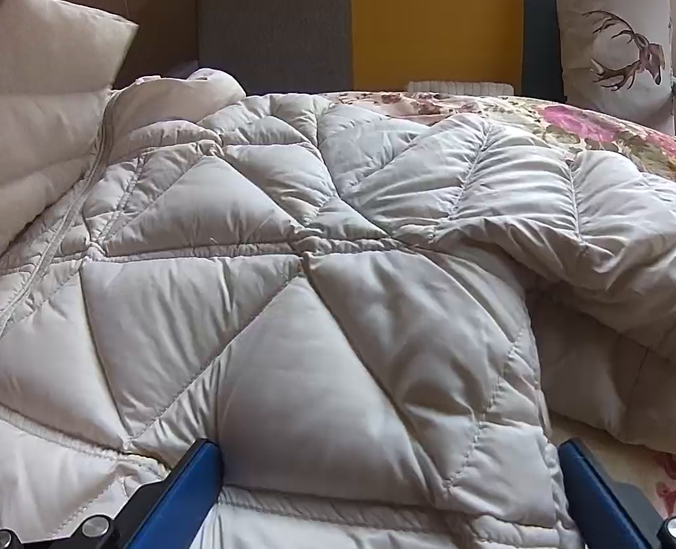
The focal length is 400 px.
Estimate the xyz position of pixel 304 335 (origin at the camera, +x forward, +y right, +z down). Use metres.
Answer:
(0.109, -0.009, 0.017)

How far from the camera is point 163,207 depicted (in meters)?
0.161

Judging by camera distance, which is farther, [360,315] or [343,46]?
[343,46]

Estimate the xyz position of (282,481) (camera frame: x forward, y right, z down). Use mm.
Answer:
(88, -15, 50)

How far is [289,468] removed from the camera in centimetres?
8.8

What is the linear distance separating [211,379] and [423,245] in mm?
75

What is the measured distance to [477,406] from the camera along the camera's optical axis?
0.083 meters

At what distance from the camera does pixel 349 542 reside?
0.244ft

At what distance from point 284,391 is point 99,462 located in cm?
6.5

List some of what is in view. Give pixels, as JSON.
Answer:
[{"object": "deer-print cushion", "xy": [616, 20]}]

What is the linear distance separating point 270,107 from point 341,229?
13.7 cm

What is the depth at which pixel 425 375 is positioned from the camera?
0.090m

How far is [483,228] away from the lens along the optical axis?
0.375 feet

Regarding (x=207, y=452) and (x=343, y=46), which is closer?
(x=207, y=452)

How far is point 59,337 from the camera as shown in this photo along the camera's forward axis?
0.122 metres

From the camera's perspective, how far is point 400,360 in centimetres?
9.5

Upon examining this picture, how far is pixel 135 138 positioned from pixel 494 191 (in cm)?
20.0
